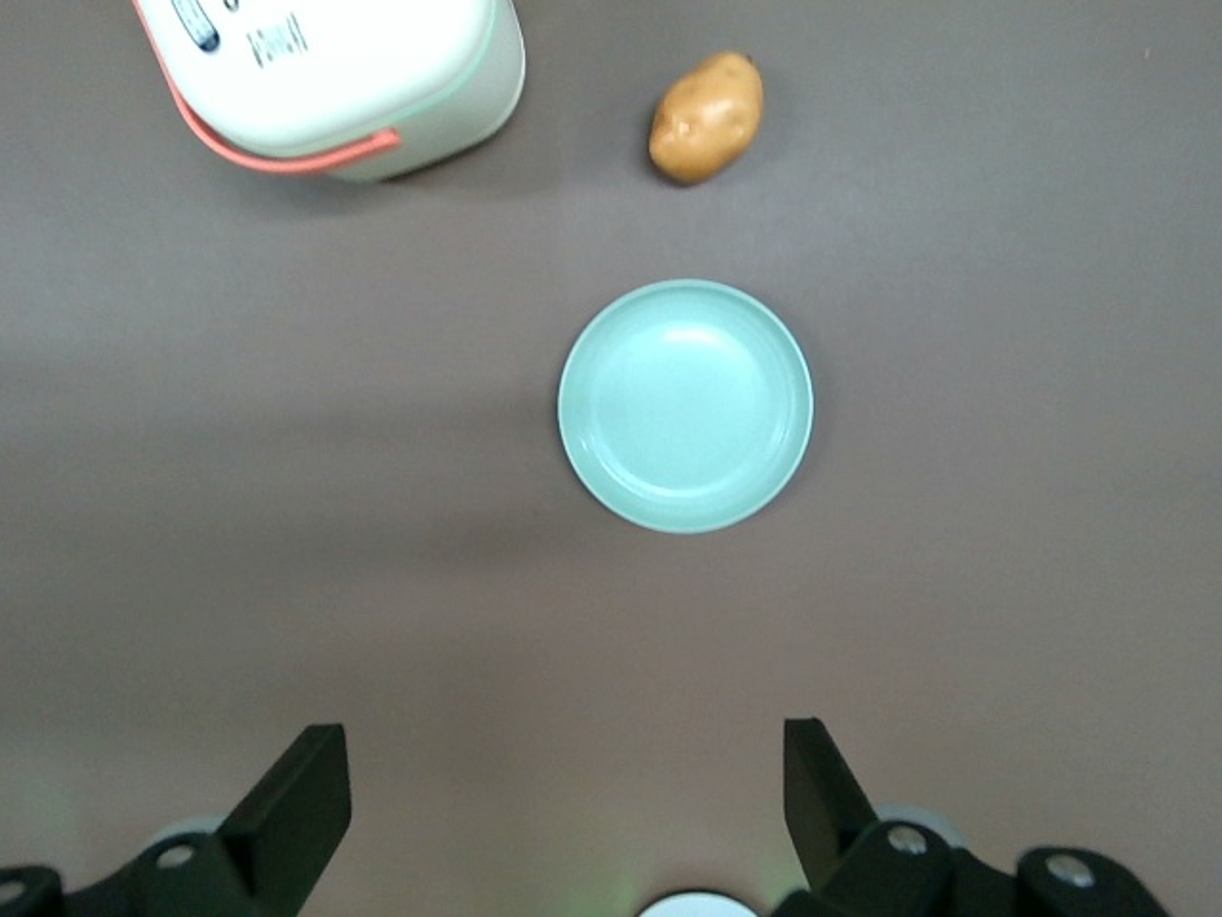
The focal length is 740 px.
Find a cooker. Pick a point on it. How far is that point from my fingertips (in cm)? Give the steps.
Where the fingertips would meet: pixel (573, 712), depth: about 15.5 cm
Cooker: pixel (342, 77), depth: about 40.3 cm
Forward = object depth - fingertip depth = 40.3 - 15.5 = 24.8 cm
Right of the fingertips: about -14.3 cm
Down from the fingertips: about -26.5 cm
Total distance = sqrt(forward^2 + right^2 + down^2) = sqrt(24.8^2 + (-14.3)^2 + (-26.5)^2) = 39.0 cm
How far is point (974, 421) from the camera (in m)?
0.59
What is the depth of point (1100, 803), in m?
0.66
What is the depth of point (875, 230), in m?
0.56
